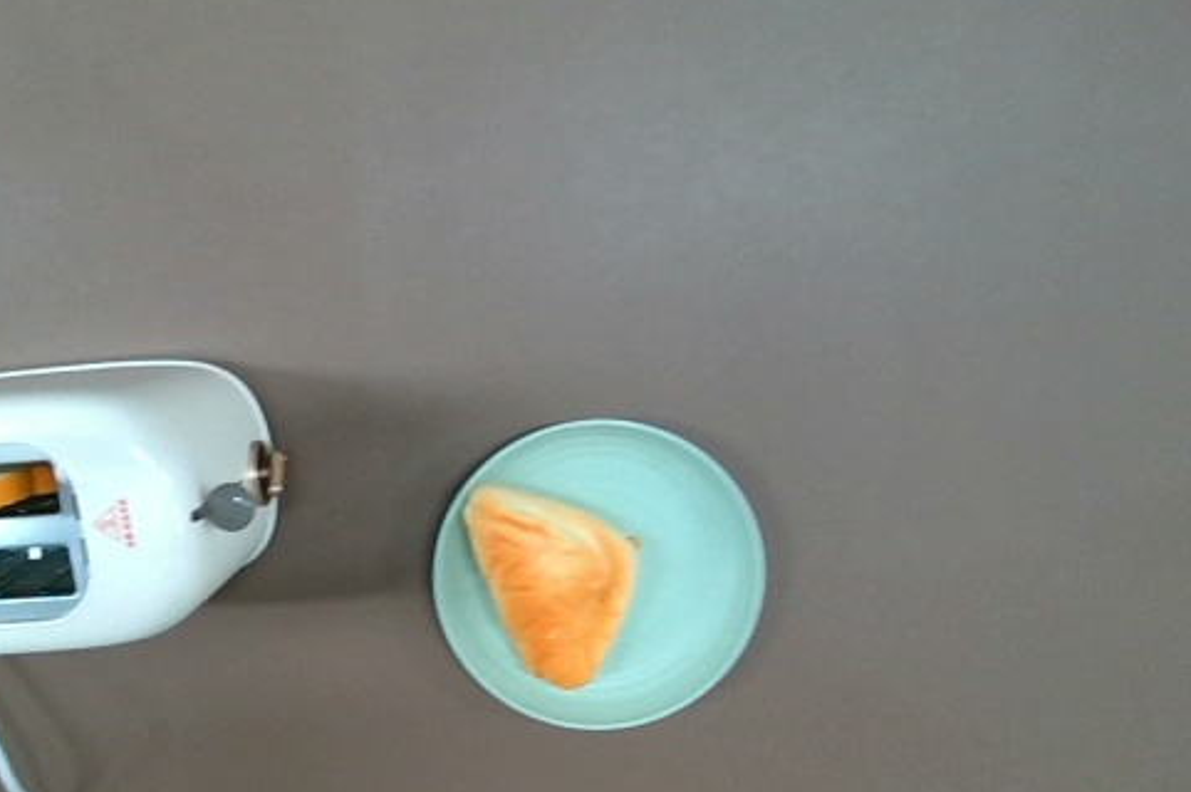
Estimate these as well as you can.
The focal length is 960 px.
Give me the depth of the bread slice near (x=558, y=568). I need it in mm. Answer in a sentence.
The bread slice near (x=558, y=568) has a depth from the camera of 555 millimeters.
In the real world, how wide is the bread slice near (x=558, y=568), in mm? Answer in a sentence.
The span of the bread slice near (x=558, y=568) from edge to edge is 103 millimeters.
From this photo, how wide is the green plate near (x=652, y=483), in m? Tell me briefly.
The green plate near (x=652, y=483) has a width of 0.200 meters.
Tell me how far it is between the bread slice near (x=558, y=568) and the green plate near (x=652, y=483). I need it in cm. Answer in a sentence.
A straight line from the bread slice near (x=558, y=568) to the green plate near (x=652, y=483) would be 8.0 centimeters long.
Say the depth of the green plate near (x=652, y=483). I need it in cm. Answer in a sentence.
The green plate near (x=652, y=483) lies at roughly 57.7 centimeters from the camera.
